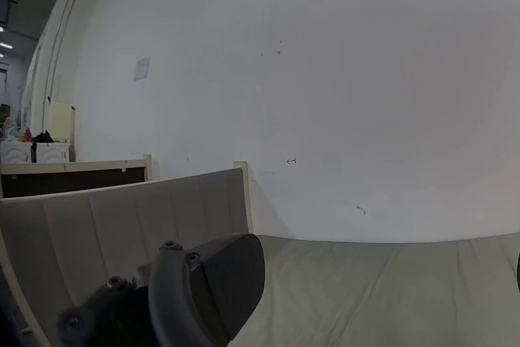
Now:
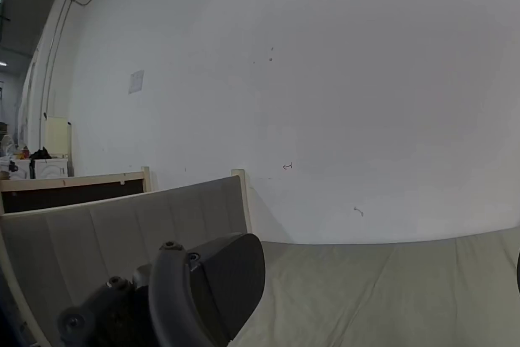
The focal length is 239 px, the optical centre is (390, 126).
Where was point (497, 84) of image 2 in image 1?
[506, 88]
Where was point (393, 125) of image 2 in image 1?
[400, 124]
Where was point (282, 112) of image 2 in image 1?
[289, 106]
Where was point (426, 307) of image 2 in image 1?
[426, 309]
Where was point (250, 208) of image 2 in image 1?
[251, 201]
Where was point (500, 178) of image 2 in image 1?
[505, 182]
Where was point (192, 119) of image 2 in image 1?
[197, 109]
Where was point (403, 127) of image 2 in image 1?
[410, 126]
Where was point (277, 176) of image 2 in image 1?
[280, 170]
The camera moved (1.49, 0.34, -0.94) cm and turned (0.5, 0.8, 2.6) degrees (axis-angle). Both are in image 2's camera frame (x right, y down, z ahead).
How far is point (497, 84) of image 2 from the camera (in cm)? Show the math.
In image 1: (506, 88)
Lens distortion: too large to triangulate
Estimated depth ~ 110.3 cm
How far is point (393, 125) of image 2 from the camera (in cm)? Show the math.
In image 1: (400, 124)
Lens distortion: small
Corrected for the turn = (400, 124) rotated by (-0.5, -0.8, -2.6) degrees = (397, 126)
Shift in x = 397 - 393 = 4 px, too small to triangulate
Estimated depth ~ 109.1 cm
